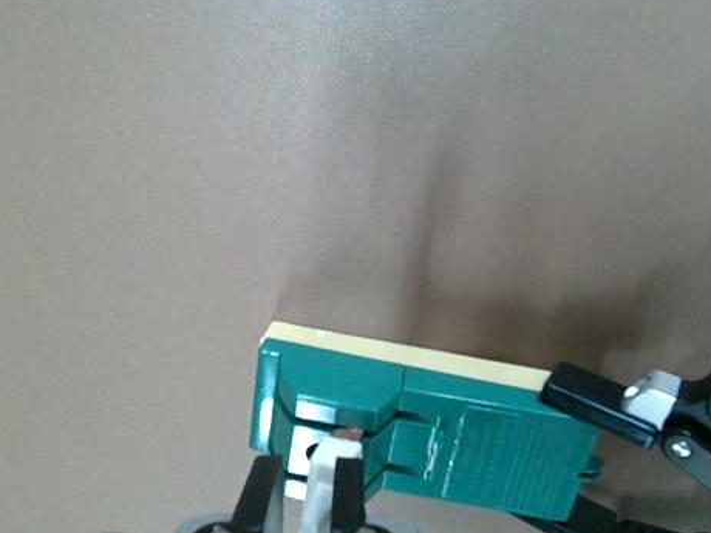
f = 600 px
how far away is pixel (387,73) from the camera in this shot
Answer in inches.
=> 8.0 in
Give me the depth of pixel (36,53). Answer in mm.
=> 214 mm
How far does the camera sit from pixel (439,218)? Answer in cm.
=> 21.4 cm
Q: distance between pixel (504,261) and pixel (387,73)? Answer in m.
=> 0.077 m
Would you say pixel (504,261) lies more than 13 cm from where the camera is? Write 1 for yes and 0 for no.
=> 1
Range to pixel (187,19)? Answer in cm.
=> 20.5 cm
